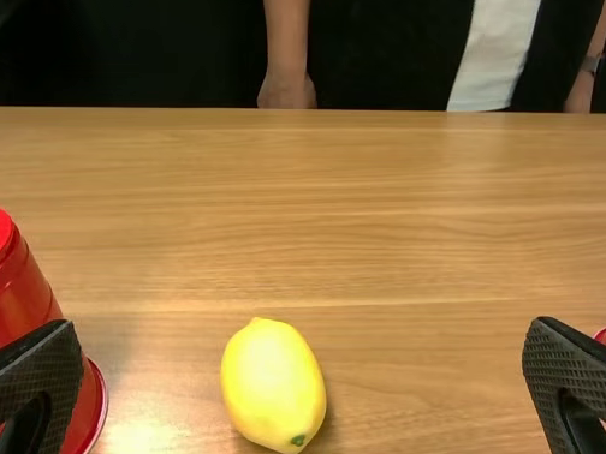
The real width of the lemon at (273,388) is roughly 48 mm.
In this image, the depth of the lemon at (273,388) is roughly 211 mm.
